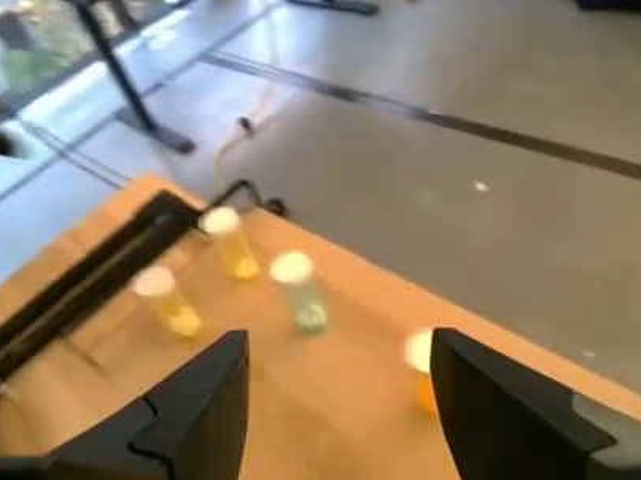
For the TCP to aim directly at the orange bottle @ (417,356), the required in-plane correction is 5.1 cm to the right and 8.7 cm down.
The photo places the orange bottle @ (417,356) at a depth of 27.1 cm.
